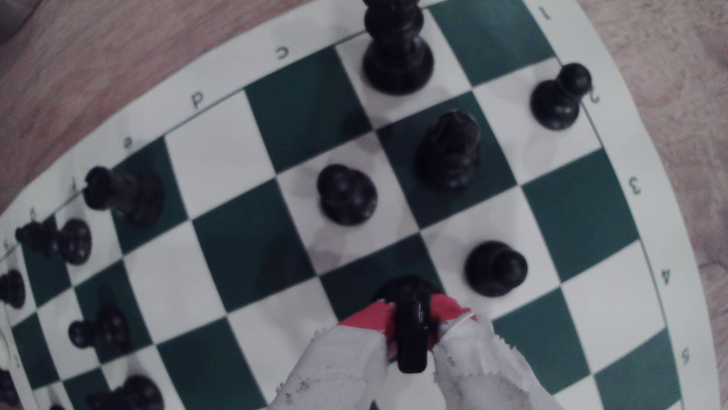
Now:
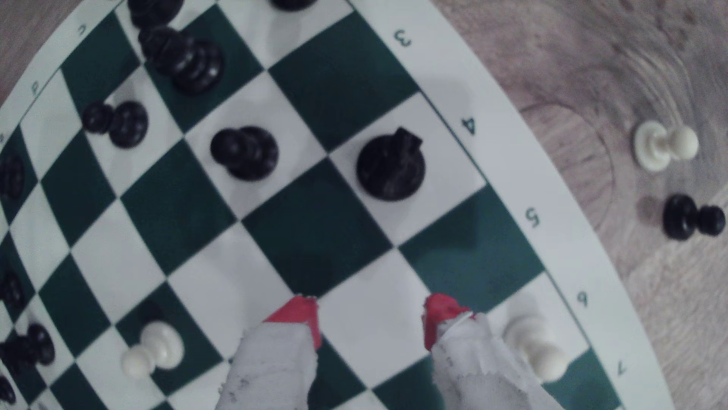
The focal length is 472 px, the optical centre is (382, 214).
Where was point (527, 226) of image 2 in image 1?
[683, 360]
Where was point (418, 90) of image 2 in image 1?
[640, 239]
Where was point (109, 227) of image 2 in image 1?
[298, 304]
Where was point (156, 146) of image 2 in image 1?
[385, 232]
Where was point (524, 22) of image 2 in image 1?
[711, 190]
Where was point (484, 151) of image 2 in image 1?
[671, 299]
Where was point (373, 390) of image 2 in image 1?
out of view
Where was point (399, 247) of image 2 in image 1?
[599, 372]
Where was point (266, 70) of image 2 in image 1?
[522, 187]
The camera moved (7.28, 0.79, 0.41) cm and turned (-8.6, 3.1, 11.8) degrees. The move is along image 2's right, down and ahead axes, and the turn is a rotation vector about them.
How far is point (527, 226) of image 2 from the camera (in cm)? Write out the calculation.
In image 1: (683, 360)
Lens distortion: too large to triangulate
Estimated depth ≈ 14.9 cm
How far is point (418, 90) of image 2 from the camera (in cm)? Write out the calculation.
In image 1: (640, 239)
Lens distortion: too large to triangulate
Estimated depth ≈ 14.7 cm
